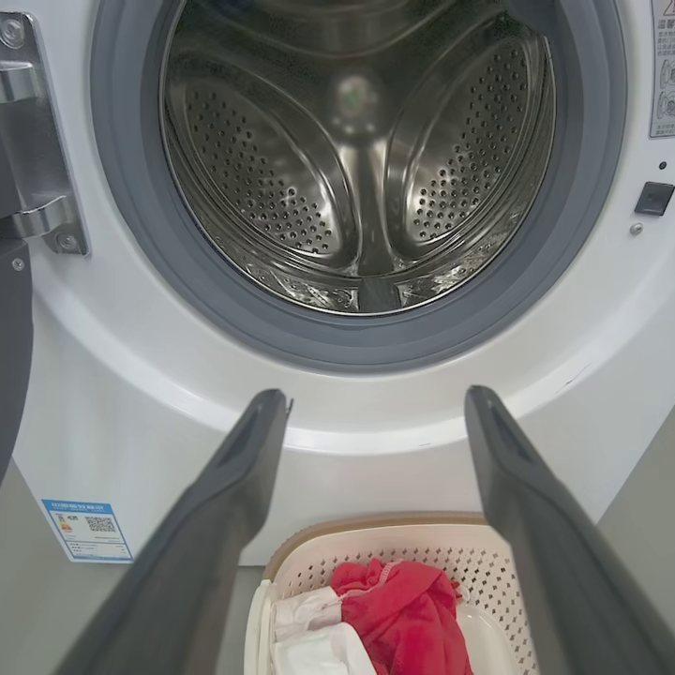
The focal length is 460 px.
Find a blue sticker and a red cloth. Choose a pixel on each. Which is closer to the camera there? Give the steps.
Blue sticker: at (84, 518), depth ≈ 45.7 cm
Red cloth: at (400, 596), depth ≈ 39.5 cm
Depths: 39.5 < 45.7
Closer to the camera: red cloth
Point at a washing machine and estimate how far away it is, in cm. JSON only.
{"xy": [151, 207], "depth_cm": 30.1}
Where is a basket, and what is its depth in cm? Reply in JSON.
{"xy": [446, 540], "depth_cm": 46.7}
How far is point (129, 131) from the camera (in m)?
0.277
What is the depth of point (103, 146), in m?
0.280
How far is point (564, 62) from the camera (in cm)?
27.5
